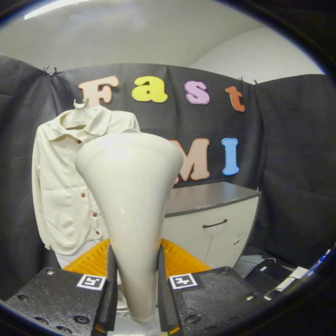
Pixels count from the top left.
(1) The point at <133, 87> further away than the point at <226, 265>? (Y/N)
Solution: Y.
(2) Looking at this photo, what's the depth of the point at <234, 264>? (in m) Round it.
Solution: 0.69 m.
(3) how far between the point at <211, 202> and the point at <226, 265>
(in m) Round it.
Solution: 0.53 m.
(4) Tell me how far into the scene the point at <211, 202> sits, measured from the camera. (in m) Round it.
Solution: 0.57 m.
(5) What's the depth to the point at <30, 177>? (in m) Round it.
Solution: 0.53 m.
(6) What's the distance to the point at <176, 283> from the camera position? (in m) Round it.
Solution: 0.06 m.
